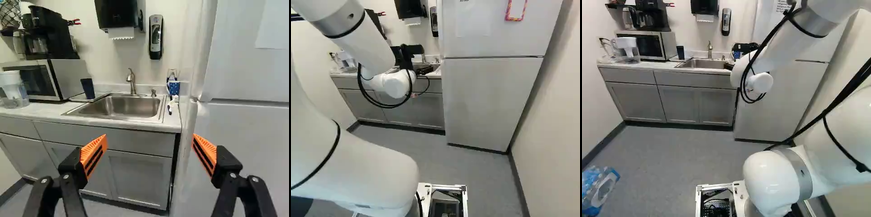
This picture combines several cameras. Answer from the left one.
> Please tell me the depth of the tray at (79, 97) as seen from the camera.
92.4 centimetres
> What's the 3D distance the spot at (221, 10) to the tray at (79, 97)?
103.5 centimetres
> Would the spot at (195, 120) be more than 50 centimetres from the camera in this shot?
no
